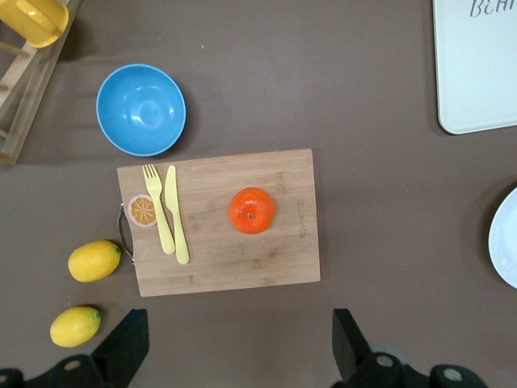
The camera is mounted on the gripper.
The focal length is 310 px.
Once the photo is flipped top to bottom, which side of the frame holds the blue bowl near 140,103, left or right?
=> left
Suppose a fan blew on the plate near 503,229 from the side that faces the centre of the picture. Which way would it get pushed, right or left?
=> right
